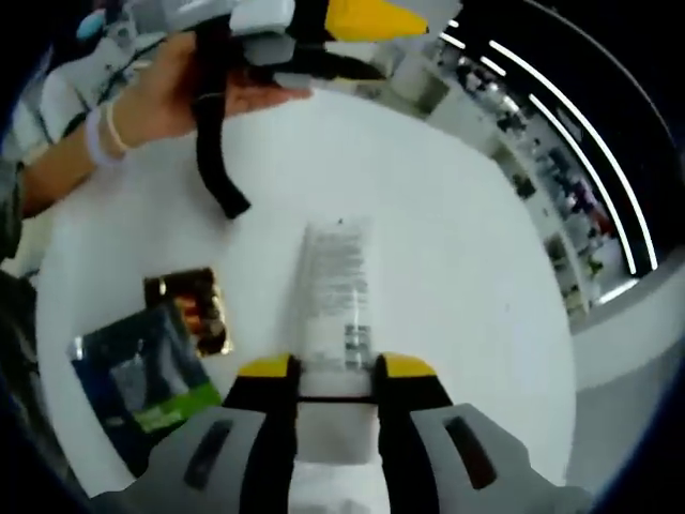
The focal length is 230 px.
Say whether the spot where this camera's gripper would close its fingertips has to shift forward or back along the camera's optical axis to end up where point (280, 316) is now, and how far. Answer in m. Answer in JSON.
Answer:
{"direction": "forward", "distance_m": 0.032}

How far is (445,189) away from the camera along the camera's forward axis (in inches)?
14.18

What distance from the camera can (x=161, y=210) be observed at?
5.94 inches

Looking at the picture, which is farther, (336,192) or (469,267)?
(469,267)

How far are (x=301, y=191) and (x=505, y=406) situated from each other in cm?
39.4

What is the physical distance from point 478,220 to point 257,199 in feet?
1.254

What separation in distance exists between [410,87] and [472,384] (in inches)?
138.65

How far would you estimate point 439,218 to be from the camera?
0.303 m

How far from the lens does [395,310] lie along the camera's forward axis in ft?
0.668

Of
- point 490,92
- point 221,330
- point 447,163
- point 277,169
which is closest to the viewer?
point 221,330

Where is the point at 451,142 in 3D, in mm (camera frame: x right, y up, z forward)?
(313, 321, 529)

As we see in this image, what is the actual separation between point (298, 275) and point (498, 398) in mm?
306

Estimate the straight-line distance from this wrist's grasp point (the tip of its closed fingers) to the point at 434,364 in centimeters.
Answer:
11.5

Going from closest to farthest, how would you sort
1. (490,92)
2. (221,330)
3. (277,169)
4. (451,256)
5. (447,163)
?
(221,330), (277,169), (451,256), (447,163), (490,92)

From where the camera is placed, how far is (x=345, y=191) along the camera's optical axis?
24.6 centimetres

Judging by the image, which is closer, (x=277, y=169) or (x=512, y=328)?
(x=277, y=169)

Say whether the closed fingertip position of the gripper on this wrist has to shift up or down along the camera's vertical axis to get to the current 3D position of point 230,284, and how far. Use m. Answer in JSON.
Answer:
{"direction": "up", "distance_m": 0.035}

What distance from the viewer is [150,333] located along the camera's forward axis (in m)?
0.111

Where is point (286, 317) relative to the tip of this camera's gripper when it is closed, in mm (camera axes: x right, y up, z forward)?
(-51, 10, 34)

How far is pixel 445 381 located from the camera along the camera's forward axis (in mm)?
189

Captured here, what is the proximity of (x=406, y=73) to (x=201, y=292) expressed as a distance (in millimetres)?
3567

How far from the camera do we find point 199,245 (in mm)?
156

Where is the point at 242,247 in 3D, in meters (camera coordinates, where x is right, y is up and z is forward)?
(-0.078, 0.007, 0.170)

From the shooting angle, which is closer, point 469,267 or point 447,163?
point 469,267

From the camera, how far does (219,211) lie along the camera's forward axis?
17.5 centimetres

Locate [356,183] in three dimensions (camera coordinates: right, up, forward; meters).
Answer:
(0.020, 0.087, 0.261)

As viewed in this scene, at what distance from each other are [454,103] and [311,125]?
2762 millimetres
